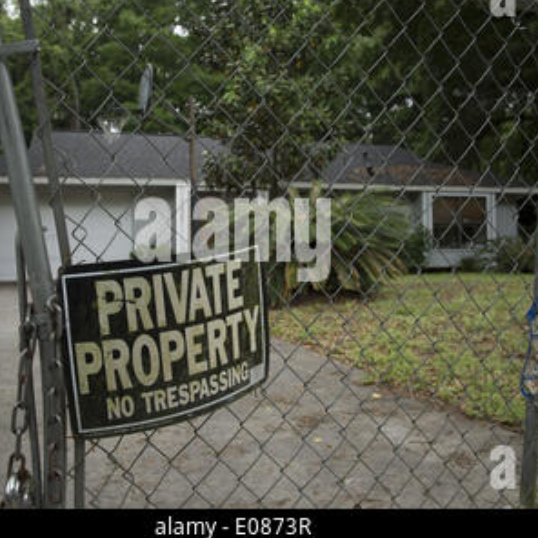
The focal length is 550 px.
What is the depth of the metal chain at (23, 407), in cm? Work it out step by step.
Edge pixels: (31, 322), (9, 508)
Physical size ~ 35.4 cm
Size in pixels = sqrt((31 - 9)**2 + (508 - 322)**2) = 187 px
Distance from the camera = focal length * physical size / size in pixels = 550 * 35.4 / 187 = 104.1 cm
